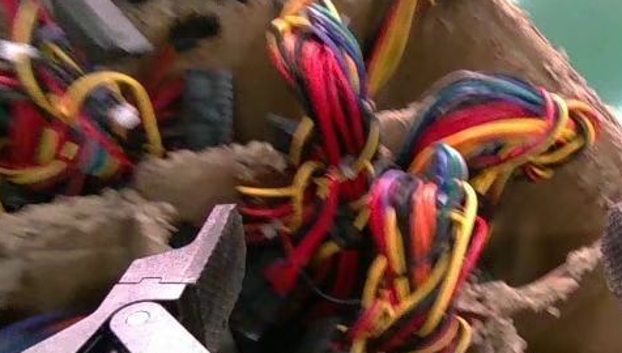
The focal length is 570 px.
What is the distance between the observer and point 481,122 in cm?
20.1

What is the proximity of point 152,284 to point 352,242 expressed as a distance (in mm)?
91

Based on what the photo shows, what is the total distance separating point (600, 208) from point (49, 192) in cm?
22.6

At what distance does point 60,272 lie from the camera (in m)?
0.20

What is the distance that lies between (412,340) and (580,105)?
116 mm

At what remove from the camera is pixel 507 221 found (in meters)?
0.29

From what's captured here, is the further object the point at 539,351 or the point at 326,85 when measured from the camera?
the point at 539,351

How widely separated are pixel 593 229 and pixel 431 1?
13.8cm

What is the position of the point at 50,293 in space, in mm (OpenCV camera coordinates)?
(-87, 40, 203)

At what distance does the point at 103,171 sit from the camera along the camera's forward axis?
180 mm

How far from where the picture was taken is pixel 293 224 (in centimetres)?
20.0

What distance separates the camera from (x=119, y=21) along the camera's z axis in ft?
0.55

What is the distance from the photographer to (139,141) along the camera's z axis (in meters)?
0.19

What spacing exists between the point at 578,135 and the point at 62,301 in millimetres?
200

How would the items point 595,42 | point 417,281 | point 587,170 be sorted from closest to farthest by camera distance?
1. point 417,281
2. point 587,170
3. point 595,42

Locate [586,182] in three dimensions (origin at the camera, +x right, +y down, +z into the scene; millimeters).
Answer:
(125, 3, 245)

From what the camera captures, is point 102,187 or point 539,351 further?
point 539,351

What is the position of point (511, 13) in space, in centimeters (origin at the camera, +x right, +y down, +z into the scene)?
(9.9, -8.0, 27.1)

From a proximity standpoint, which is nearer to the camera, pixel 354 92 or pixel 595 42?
pixel 354 92

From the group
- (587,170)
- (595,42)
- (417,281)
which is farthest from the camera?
(595,42)

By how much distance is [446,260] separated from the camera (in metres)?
0.16

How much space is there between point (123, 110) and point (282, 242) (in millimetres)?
67

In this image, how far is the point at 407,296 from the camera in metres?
0.16
